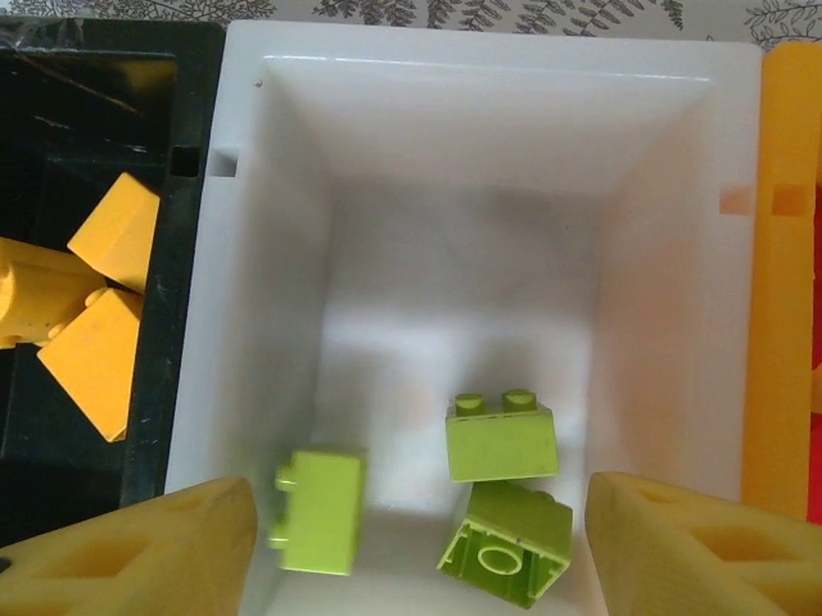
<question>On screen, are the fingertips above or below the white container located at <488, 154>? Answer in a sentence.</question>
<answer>The fingertips appear below the white container located at <488, 154> in the photo.</answer>
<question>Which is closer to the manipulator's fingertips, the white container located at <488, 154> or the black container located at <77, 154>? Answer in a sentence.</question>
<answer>My pick is the white container.</answer>
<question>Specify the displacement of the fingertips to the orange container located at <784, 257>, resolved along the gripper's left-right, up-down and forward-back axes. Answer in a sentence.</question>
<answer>Move 7.4cm to the right, 3.8cm up and 2.6cm forward.</answer>
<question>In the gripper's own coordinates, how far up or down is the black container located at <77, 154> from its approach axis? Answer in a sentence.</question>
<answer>In gripper coordinates, the vertical correction needed to align with the black container located at <77, 154> is 4.4cm up.</answer>
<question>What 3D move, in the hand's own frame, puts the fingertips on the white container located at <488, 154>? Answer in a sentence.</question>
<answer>The fingertips will meet the white container located at <488, 154> after a gripper-frame move of 2.3cm to the right, 4.8cm up and 9.7cm forward.</answer>
